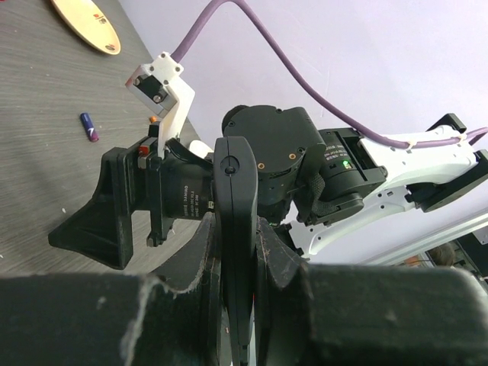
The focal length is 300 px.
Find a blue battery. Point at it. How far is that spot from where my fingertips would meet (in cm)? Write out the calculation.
Where the fingertips would meet: pixel (237, 221), depth ≈ 14.9 cm
Blue battery: pixel (85, 118), depth ≈ 41.1 cm
Ahead = object depth − fingertip depth = 41.1 − 14.9 = 26.2 cm
Right of the fingertips ≈ -21.6 cm
Down from the fingertips ≈ -11.0 cm
Straight-line distance = √(ahead² + right² + down²) = √(26.2² + (-21.6)² + (-11.0)²) = 35.7 cm
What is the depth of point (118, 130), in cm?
48.3
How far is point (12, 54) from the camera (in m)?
0.36
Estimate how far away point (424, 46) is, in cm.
70.7
